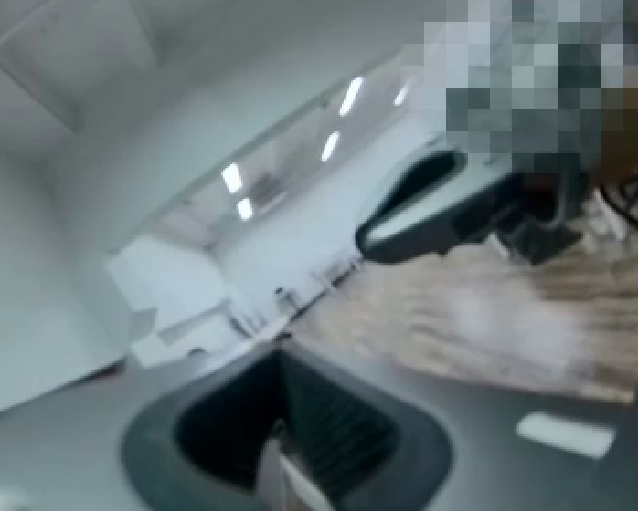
Of point (132, 154) and point (346, 265), the one nearer the lens is point (132, 154).
The real-world distance between point (322, 267) and point (132, 154) is approximately 5.1 metres.
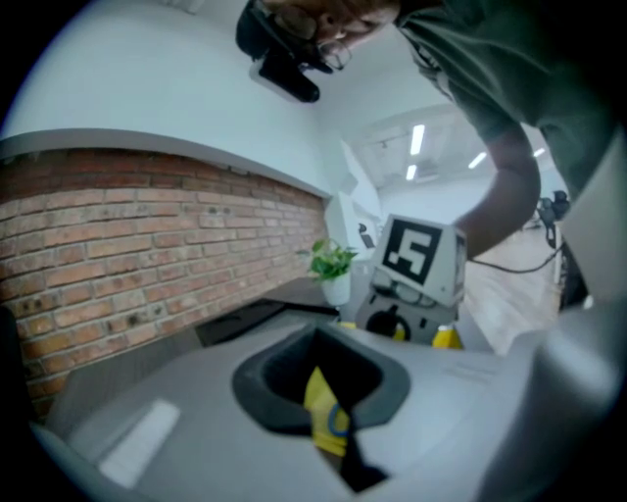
Of point (322, 125) and point (188, 279), the one nearer the lens is point (188, 279).
The real-world distance between point (443, 298) and point (322, 125) is approximately 1.9 metres.
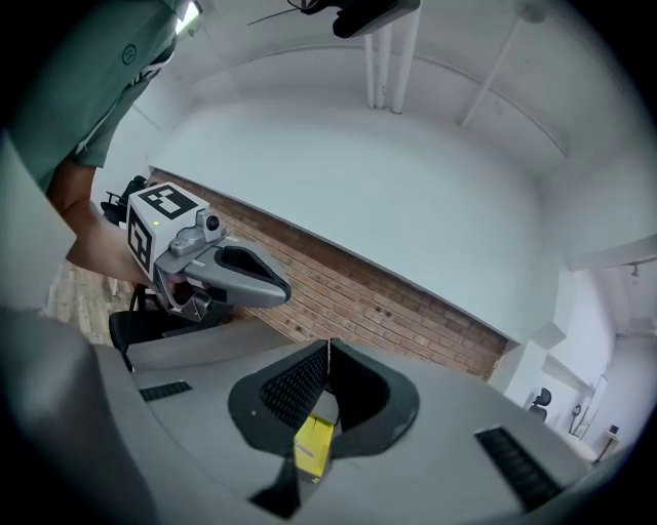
Of point (308, 189) and point (284, 297), the one nearer the lens is point (284, 297).
The real-world distance between point (281, 128) and point (308, 189) is approximately 0.8 metres.
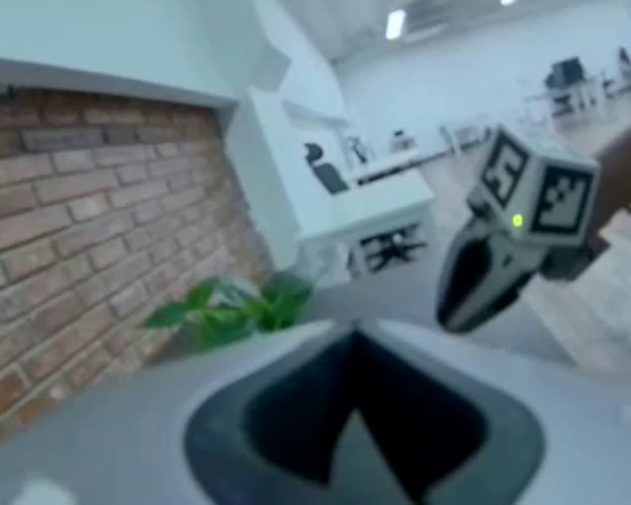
Of point (162, 219) and point (578, 28), the one nearer the lens is point (162, 219).
The real-world distance between point (84, 86) and point (546, 0) is approximately 6.2 metres.
